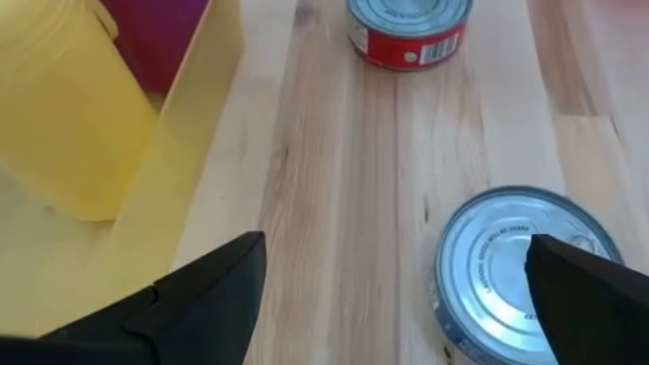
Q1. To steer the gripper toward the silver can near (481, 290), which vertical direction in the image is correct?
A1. Down.

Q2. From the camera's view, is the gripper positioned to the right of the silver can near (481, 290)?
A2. No.

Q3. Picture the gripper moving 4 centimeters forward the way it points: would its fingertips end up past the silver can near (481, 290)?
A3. No.

